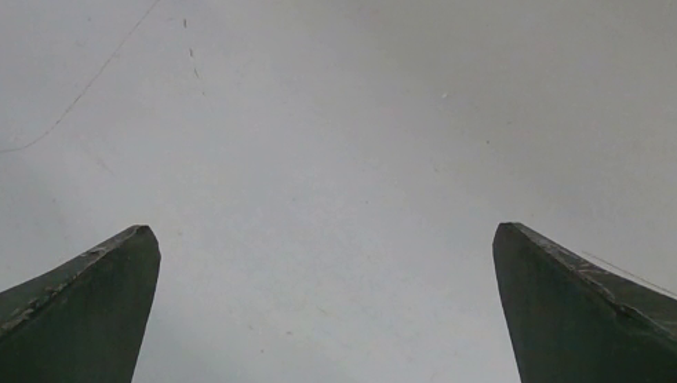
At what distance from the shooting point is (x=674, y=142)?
0.930 ft

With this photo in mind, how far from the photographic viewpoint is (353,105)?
0.953 feet

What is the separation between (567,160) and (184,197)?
18.7 centimetres

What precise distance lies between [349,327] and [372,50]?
13.5 centimetres

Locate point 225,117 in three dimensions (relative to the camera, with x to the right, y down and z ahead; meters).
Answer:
(-0.056, -0.037, 0.293)

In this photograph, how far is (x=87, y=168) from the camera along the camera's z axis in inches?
11.66

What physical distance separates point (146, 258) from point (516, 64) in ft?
0.693

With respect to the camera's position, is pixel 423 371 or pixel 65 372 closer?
pixel 65 372

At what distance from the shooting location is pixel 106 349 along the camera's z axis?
4.62 inches

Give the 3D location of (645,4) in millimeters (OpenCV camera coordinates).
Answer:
(149, -91, 285)

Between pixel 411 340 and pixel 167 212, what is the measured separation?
5.29 inches

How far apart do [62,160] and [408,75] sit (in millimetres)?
179

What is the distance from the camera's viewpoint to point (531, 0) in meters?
0.287

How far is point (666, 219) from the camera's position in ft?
0.929

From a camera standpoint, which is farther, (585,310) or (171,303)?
(171,303)

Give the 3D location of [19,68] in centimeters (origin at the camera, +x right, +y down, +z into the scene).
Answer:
(-16.4, -6.4, 29.9)

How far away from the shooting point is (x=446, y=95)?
0.288 metres

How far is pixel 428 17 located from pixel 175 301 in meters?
0.187

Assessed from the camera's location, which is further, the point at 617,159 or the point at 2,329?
the point at 617,159

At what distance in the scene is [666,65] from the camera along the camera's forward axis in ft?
0.931

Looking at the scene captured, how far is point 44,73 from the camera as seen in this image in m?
0.298
